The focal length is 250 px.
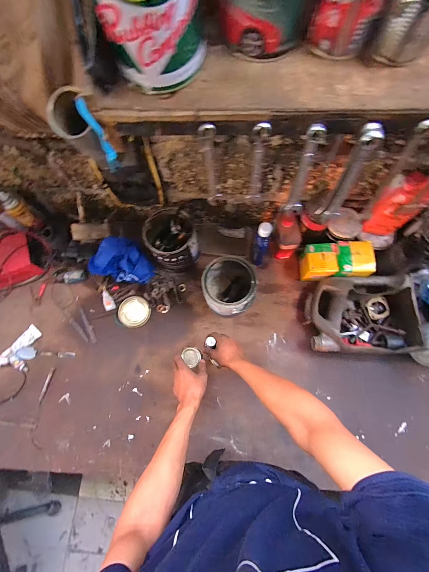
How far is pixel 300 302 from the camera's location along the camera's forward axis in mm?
816

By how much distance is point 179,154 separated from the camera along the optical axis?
644mm

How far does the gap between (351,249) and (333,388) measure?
0.424 meters

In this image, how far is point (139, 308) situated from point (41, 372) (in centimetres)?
35.7

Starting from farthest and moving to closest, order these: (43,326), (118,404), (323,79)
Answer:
(43,326), (118,404), (323,79)

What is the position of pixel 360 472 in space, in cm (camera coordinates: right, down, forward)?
(17.1, 21.8, 26.7)

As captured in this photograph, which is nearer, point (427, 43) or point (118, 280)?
point (427, 43)

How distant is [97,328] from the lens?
2.659 feet

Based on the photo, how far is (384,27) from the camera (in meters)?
0.297

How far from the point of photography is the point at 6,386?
0.767 meters

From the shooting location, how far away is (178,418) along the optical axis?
1.644 feet

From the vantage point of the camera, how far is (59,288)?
2.836 feet

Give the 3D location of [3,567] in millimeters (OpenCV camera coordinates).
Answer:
(-961, 1292, 1052)

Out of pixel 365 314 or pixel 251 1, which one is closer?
pixel 251 1

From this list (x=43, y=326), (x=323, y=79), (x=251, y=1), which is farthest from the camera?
(x=43, y=326)

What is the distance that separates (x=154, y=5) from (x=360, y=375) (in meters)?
0.889

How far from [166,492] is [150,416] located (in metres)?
0.348

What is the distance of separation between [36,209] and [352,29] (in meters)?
0.931

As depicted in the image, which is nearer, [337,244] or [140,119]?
[140,119]

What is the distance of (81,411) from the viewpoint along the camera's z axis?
73.2 centimetres

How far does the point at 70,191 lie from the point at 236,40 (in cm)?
69.5

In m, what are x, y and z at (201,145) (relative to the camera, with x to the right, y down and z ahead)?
(-0.029, -0.335, 0.629)

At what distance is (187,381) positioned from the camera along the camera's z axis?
582 millimetres
